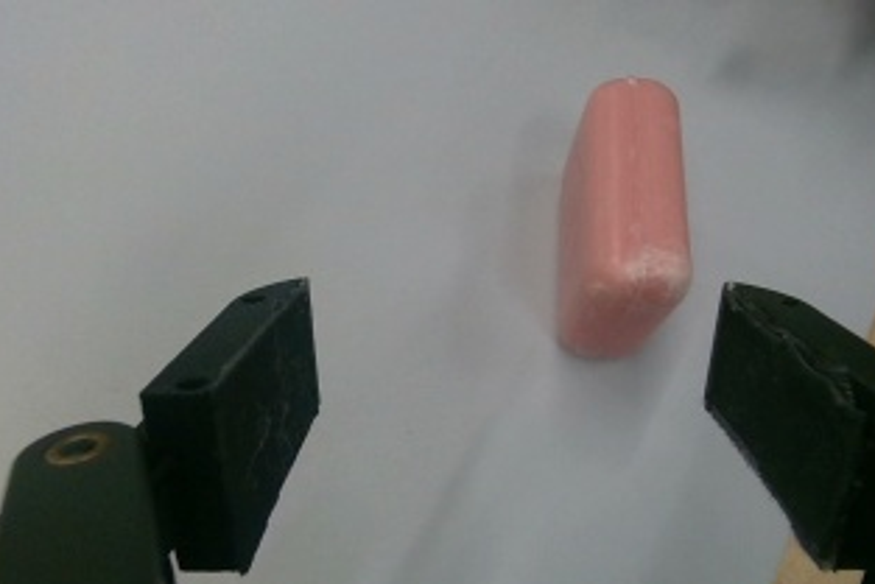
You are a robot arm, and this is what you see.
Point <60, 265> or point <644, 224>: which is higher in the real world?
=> Point <644, 224>
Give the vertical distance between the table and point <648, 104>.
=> 54mm
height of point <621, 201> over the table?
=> 53mm
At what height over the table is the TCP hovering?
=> 94mm
